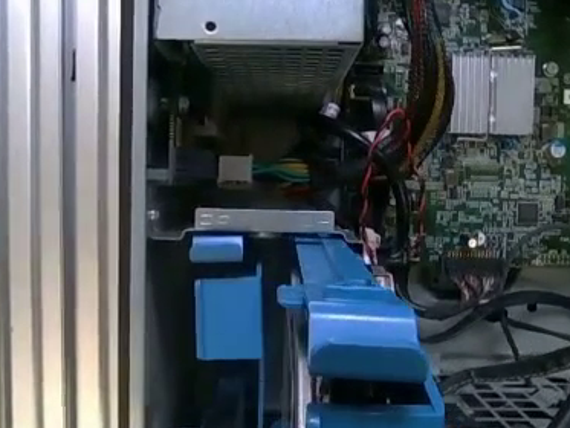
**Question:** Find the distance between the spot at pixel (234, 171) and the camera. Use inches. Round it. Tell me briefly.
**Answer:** I'd estimate 9 inches.

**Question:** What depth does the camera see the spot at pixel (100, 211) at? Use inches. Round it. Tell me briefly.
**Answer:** 14 inches from the camera.

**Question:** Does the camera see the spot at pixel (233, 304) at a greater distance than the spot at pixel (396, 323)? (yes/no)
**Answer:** Yes

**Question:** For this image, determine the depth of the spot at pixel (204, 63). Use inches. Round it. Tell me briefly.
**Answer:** It's roughly 8 inches from the lens.

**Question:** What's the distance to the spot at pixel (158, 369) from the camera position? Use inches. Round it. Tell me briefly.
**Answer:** About 7 inches from the camera.

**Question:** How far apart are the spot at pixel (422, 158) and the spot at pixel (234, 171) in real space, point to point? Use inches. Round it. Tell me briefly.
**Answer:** About 4 inches.

